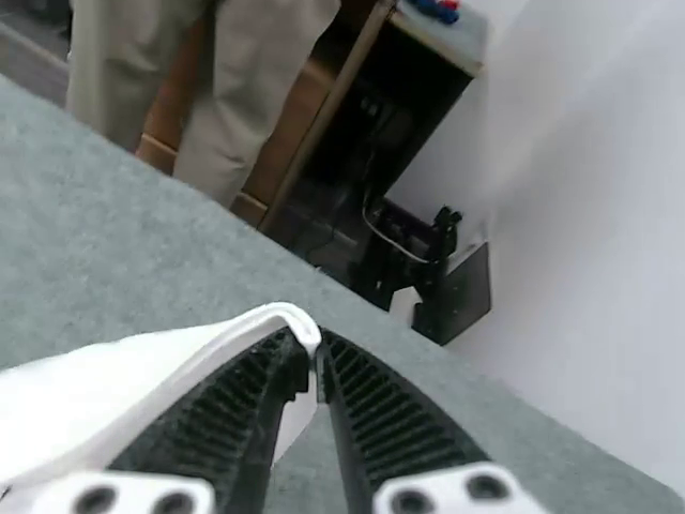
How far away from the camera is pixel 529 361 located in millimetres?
801

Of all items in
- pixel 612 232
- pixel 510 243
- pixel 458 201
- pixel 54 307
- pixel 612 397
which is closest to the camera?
pixel 54 307

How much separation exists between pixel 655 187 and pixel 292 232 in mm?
837

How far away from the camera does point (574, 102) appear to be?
3.606ft

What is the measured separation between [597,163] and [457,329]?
0.425 metres

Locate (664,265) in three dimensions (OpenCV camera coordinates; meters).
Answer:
(0.433, 0.019, 0.645)

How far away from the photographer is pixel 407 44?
114.4cm

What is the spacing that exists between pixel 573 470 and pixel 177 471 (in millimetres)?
493

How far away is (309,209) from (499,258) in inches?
22.30

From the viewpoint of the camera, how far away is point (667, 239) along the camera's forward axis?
0.662m

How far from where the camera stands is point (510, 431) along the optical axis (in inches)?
18.33

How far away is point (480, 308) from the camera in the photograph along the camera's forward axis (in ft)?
3.287

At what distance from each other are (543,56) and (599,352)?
2.433ft

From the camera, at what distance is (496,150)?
4.148 ft

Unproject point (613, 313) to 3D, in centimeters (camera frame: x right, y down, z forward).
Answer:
(38.9, 8.7, 68.4)

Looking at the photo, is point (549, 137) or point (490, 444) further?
point (549, 137)

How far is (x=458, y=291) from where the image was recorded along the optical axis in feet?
3.729

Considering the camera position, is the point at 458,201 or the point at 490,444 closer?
the point at 490,444

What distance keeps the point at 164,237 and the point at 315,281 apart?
0.148m

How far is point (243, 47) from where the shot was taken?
2.309ft

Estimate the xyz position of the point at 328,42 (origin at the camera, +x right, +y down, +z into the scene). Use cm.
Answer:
(-1.6, -40.7, 95.3)

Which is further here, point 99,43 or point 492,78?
point 492,78

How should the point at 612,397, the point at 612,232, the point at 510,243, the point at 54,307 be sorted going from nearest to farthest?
the point at 54,307
the point at 612,397
the point at 612,232
the point at 510,243
